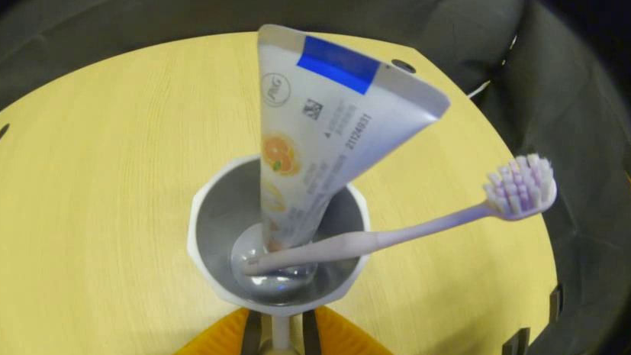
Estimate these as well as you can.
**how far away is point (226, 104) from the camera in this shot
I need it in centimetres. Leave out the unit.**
26.6

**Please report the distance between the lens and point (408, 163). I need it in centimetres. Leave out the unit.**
29.2

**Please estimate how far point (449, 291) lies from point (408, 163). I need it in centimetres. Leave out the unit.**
17.9

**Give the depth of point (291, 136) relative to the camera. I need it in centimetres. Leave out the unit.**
7.2

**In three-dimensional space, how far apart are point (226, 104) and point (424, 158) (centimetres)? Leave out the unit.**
26.2

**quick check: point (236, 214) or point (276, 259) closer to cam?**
point (276, 259)

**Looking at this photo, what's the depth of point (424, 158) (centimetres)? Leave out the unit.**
30.7

